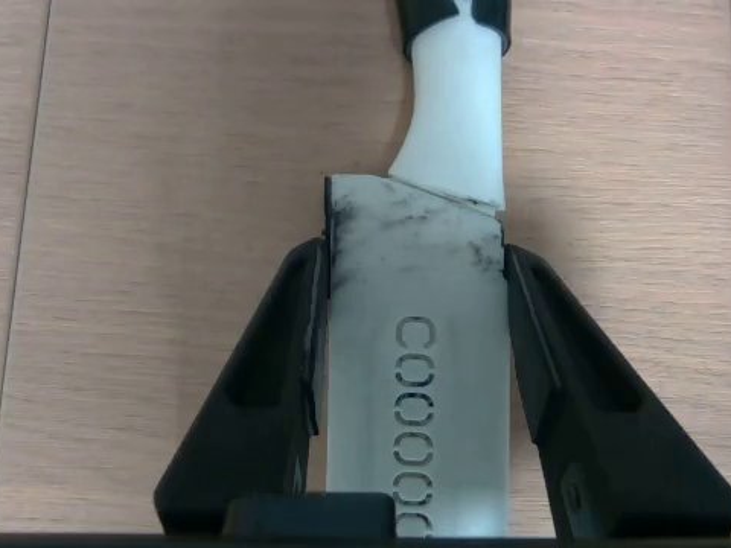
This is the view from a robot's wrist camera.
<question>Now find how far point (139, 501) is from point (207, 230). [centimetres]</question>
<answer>7.6 cm.</answer>
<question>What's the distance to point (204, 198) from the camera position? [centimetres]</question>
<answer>14.5 cm.</answer>
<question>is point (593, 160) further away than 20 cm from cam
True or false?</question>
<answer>False.</answer>
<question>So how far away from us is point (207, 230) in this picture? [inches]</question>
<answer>5.7 in.</answer>
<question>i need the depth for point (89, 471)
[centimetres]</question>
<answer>13.4 cm.</answer>
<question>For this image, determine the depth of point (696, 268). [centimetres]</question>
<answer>14.6 cm.</answer>
